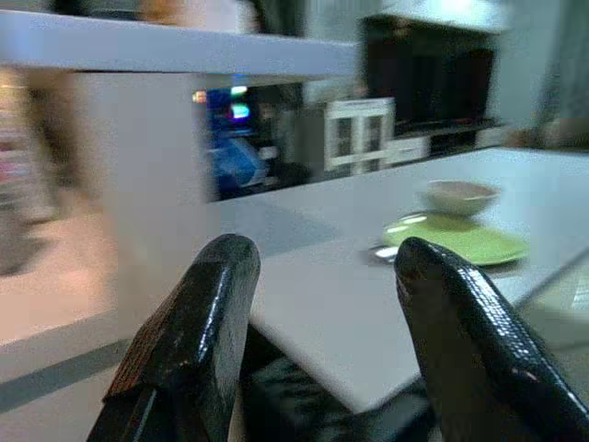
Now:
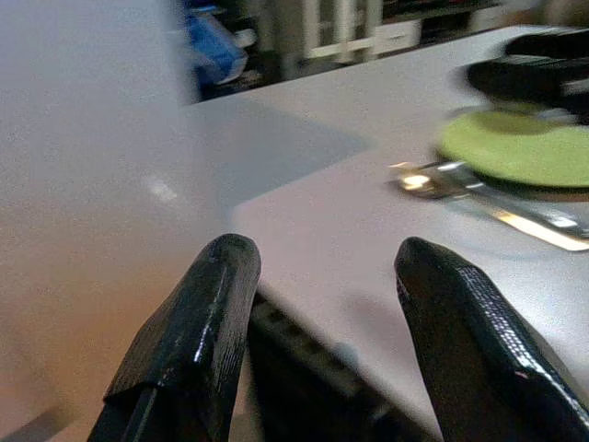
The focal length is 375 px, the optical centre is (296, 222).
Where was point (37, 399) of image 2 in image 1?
hidden
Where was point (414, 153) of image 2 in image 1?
[373, 241]
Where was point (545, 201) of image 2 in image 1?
hidden
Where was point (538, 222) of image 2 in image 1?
hidden
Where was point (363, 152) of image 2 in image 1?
[338, 239]
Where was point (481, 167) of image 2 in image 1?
hidden
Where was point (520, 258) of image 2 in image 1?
hidden
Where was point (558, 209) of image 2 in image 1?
hidden
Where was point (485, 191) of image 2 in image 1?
hidden
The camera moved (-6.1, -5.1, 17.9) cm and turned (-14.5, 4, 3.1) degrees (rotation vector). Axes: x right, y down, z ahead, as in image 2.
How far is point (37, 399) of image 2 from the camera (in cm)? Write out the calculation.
Same point in image 1: hidden, so can't triangulate
Depth: about 15.0 cm
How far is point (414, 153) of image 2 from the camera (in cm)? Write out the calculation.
Same point in image 1: (373, 241)
Lens distortion: small
Without the rotation = (373, 241) rotated by (14.5, -4, -3.1) degrees = (346, 142)
Disparity in x = 346 - 414 = -68 px
Pixels from centre = 346 - 296 = 50 px
Depth = (focal length * move right - pixels from centre * move ahead) / disparity = (375 * (-6.1) - 50 * 17.9) / (-68) = (-2287.5 - 895) / (-68) = -3182.5 / (-68) = 46.8 cm
